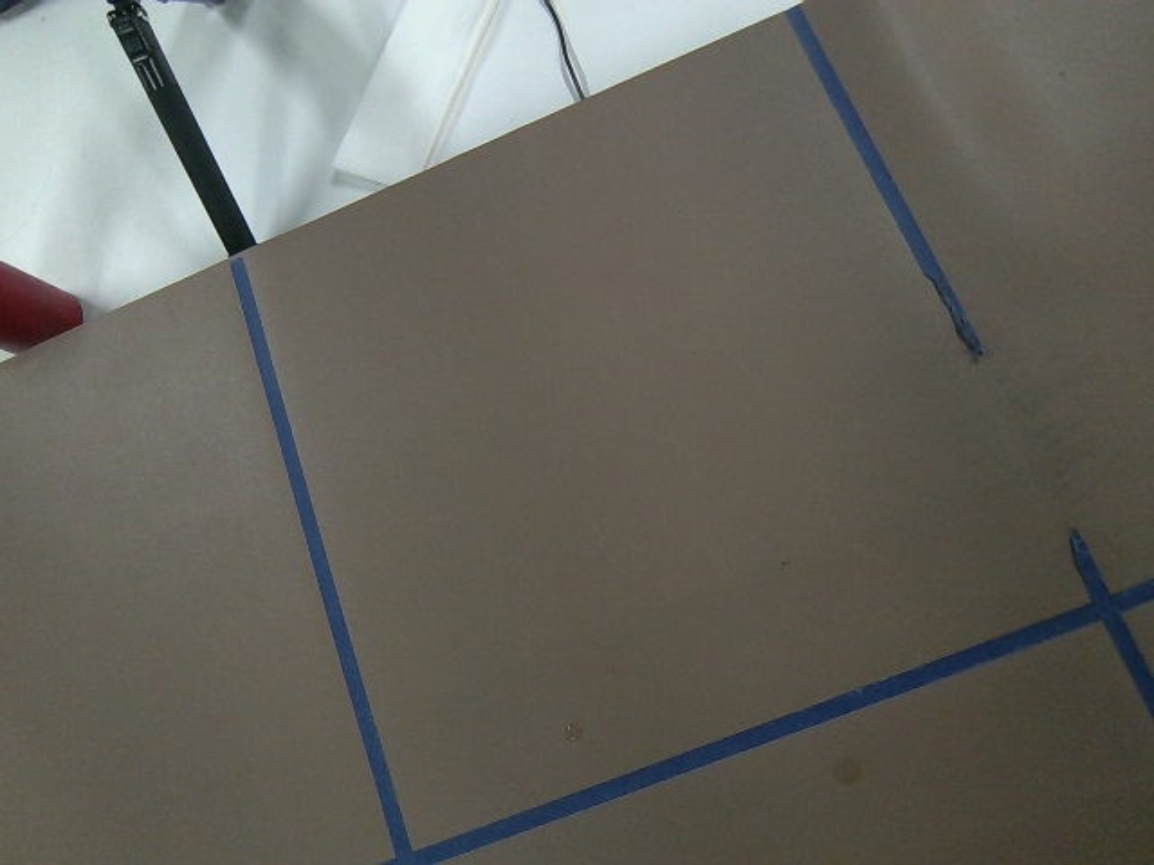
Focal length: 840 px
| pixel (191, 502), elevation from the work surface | 0 inches |
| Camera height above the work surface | 19 inches |
